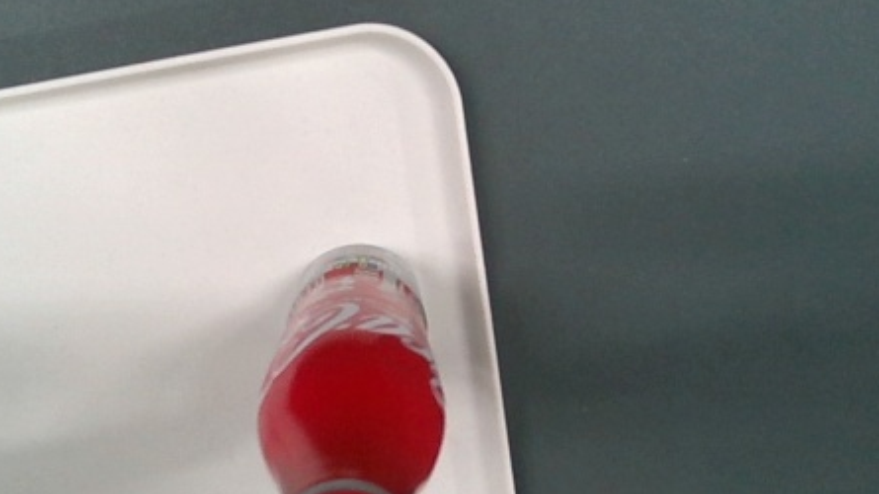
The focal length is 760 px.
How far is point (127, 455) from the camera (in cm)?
32.9
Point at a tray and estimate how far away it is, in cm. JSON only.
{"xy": [2, 311], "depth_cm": 31.2}
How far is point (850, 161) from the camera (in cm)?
30.6
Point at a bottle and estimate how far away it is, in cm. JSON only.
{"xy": [354, 396], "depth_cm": 17.9}
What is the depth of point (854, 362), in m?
0.327
